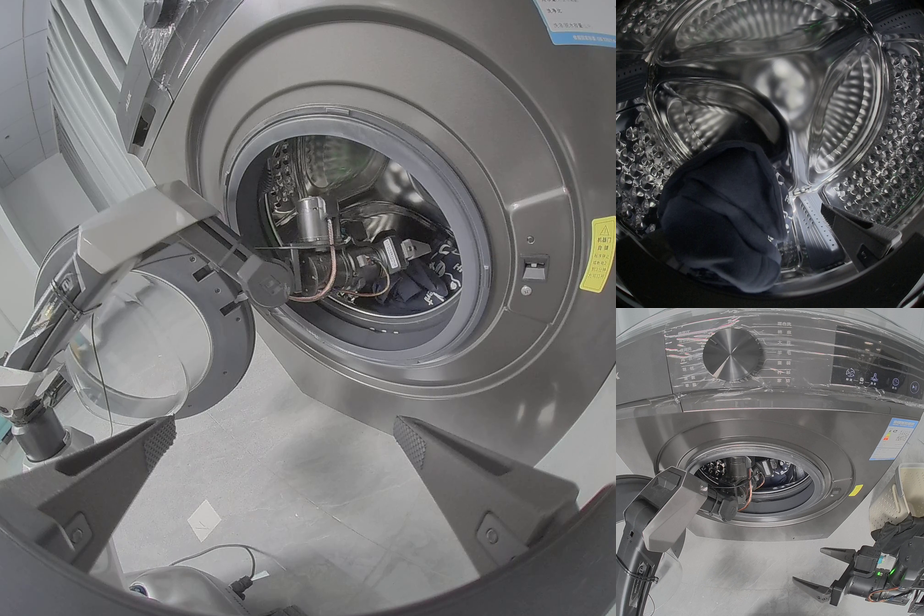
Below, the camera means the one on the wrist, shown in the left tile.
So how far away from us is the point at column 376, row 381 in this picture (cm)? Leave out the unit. 38.2
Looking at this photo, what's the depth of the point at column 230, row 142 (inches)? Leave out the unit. 8.5
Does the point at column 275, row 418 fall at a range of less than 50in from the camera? yep
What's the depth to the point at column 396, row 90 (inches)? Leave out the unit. 4.4
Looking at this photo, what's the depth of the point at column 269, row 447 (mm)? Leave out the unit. 617
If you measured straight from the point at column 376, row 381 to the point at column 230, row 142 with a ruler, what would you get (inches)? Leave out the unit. 15.6
